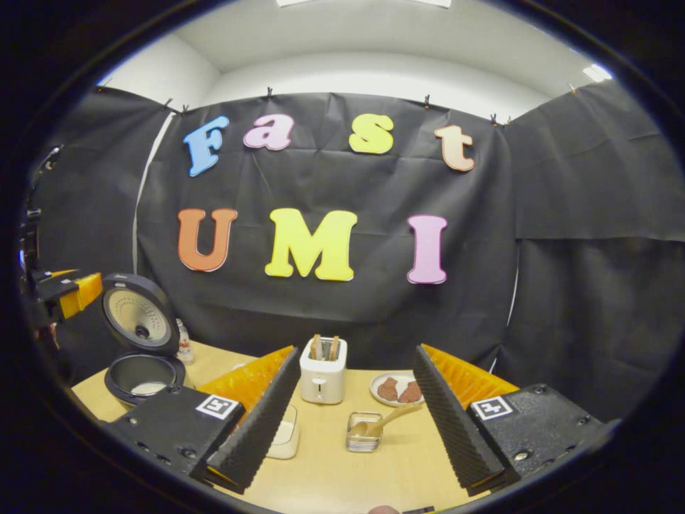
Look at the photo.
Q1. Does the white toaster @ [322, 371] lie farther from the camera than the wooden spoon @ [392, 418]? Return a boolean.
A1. True

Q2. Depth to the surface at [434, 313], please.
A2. Approximately 0.877 metres.

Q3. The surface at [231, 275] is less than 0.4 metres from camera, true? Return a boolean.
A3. False

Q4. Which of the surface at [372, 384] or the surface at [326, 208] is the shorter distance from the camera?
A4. The surface at [372, 384].

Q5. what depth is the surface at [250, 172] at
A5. Approximately 0.925 metres.

